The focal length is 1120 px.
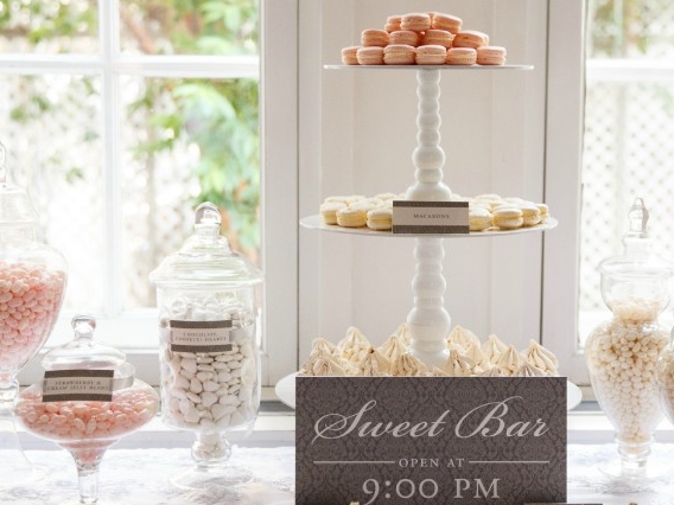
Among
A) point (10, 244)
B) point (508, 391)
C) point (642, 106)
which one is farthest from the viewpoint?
point (642, 106)

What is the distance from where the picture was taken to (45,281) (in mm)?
1626

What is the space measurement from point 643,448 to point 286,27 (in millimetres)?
905

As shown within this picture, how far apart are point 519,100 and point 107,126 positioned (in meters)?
0.73

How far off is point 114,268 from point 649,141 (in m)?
1.21

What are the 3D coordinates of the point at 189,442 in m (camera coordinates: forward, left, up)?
(1.83, 0.24, -0.31)

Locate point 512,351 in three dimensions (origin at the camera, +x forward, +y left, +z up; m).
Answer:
(1.62, -0.26, -0.14)

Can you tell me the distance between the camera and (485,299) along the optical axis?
197 cm

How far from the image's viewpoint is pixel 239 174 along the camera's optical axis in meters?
2.78

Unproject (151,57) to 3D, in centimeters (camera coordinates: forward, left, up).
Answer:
(203, 33, 35)

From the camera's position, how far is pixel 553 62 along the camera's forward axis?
74.3 inches

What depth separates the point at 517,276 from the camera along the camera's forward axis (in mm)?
1947

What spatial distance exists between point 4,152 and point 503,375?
0.80 meters

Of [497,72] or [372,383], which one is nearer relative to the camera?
[372,383]

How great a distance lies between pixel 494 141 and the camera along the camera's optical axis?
1910 mm

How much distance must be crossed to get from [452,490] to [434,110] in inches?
21.1

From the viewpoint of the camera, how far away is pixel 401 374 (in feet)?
5.03

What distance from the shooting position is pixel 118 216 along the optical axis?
2.03m

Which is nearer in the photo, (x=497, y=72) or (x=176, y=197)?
(x=497, y=72)

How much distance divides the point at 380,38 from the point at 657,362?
58 cm

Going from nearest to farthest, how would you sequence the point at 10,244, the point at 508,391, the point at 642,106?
1. the point at 508,391
2. the point at 10,244
3. the point at 642,106

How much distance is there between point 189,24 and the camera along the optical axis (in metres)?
3.01

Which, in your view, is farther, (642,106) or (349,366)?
(642,106)
